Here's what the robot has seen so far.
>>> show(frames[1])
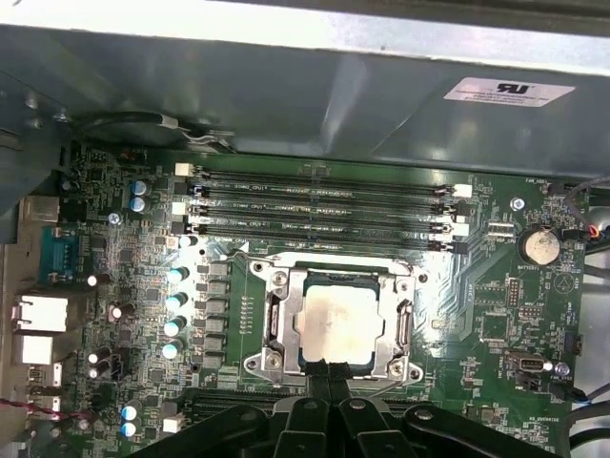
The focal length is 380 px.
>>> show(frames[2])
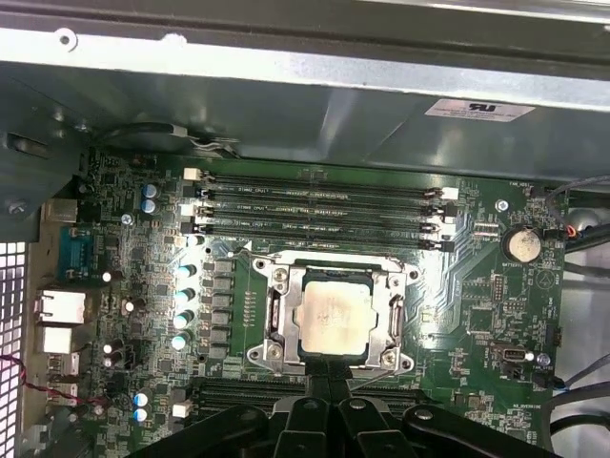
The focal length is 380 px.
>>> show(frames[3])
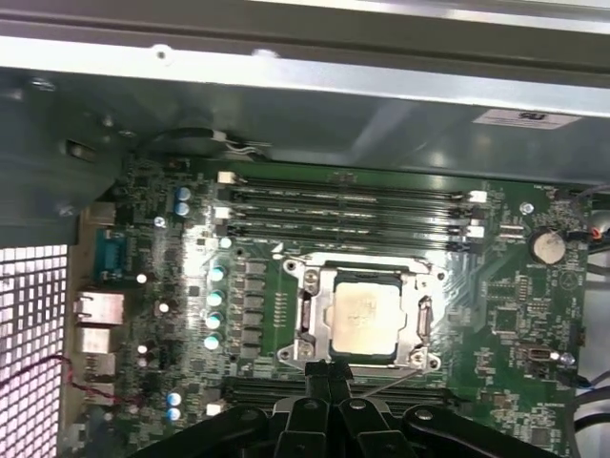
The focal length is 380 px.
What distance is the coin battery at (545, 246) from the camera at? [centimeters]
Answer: 23.5 cm
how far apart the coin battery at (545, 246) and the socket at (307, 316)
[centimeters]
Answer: 15.6 cm
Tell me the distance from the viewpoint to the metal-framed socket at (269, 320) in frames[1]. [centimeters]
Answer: 21.2 cm
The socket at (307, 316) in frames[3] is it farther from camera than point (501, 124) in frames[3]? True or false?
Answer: true
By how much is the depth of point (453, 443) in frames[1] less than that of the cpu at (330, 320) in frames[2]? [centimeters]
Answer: 12.8 cm
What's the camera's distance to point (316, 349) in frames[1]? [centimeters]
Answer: 21.0 cm
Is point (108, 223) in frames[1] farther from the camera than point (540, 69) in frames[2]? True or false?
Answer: true
